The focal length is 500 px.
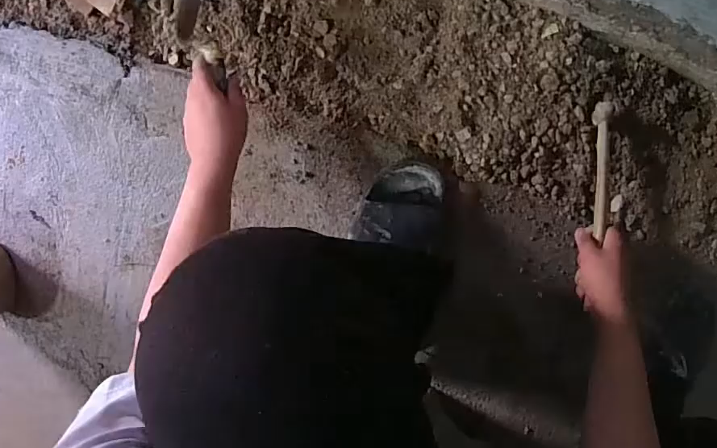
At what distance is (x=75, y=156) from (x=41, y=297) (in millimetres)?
300

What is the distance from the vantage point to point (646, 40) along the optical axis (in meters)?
0.599

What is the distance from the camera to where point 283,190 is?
0.742 m

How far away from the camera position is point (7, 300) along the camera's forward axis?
803 millimetres

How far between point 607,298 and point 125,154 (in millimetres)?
764

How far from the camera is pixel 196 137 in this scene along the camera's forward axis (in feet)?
1.925

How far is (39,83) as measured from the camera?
2.544 ft

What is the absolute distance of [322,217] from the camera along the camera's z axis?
0.736 metres

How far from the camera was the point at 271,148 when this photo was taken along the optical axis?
0.736m

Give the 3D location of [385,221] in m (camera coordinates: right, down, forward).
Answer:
(0.035, -0.004, 0.659)

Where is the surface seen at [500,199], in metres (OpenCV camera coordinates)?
(0.208, -0.032, 0.704)

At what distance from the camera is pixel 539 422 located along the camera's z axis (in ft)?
2.467

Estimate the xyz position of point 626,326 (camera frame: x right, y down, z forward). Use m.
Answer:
(0.319, 0.123, 0.514)

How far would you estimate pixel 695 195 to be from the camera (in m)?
0.658
